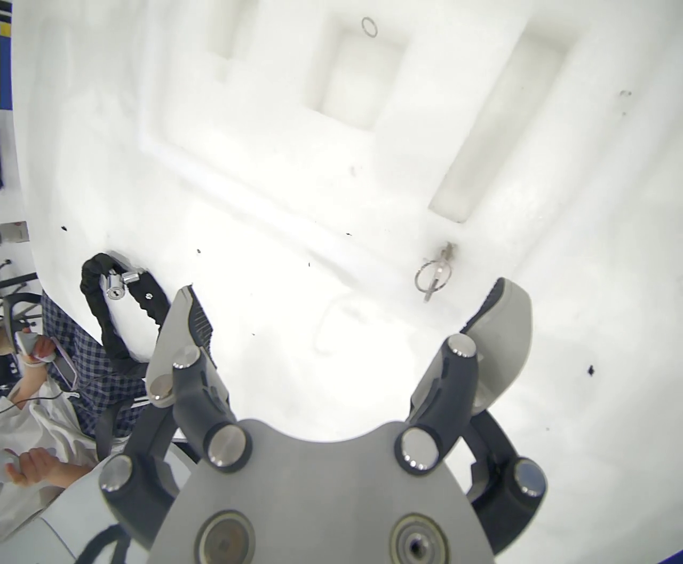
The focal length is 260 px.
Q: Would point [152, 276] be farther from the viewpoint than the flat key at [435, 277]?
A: Yes.
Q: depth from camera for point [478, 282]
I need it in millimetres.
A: Around 142 mm.
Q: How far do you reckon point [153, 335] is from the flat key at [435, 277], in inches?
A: Around 15.5 in.
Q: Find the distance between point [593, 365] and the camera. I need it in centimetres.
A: Around 15.6 cm.
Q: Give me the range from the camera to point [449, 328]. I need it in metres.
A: Around 0.190 m.
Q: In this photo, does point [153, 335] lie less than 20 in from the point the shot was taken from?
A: Yes.
